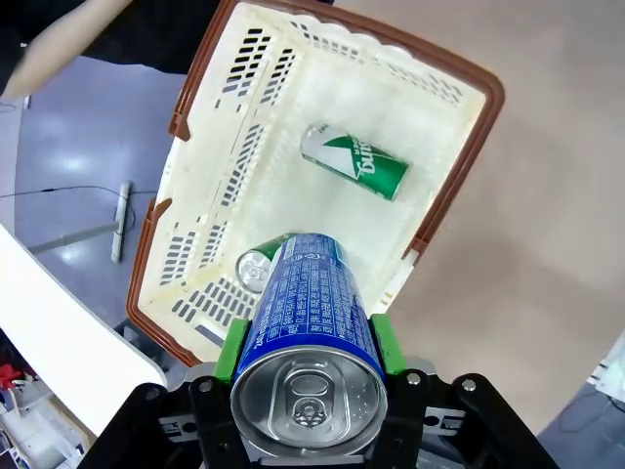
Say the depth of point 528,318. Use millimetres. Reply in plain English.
The distance from the camera to point 528,318 is 421 millimetres.
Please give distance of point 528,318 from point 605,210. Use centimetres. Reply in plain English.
Straight-line distance, point 528,318 to point 605,210: 18.5 centimetres.
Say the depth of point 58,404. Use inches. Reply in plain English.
The depth of point 58,404 is 102.0 inches.
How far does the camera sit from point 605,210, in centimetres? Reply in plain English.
Seen from the camera, point 605,210 lies at a depth of 35.2 centimetres.
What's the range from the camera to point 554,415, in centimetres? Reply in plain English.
The distance from the camera to point 554,415 is 43.0 centimetres.
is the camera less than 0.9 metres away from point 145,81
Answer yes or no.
no
